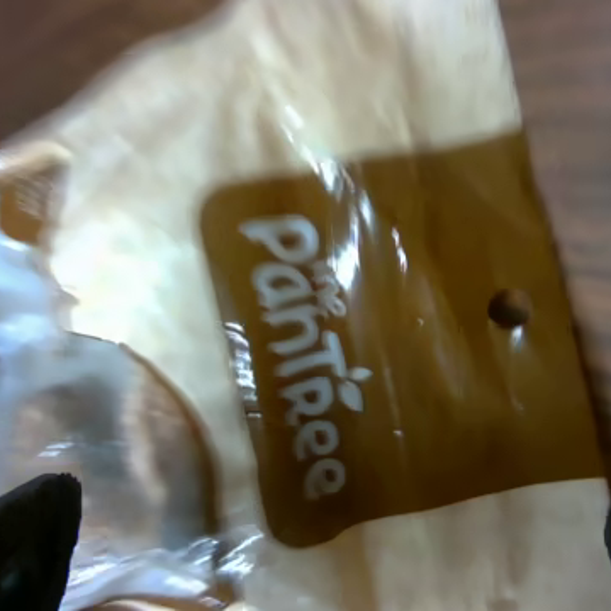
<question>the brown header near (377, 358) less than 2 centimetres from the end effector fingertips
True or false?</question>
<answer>false</answer>
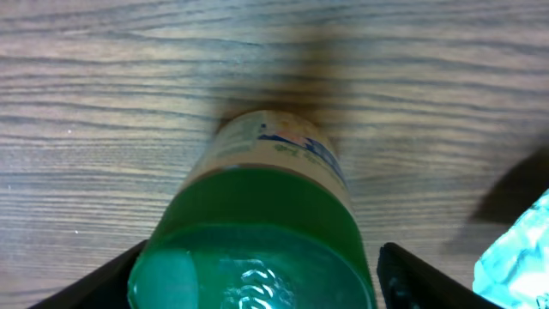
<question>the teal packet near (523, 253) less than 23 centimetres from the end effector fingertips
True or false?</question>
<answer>true</answer>
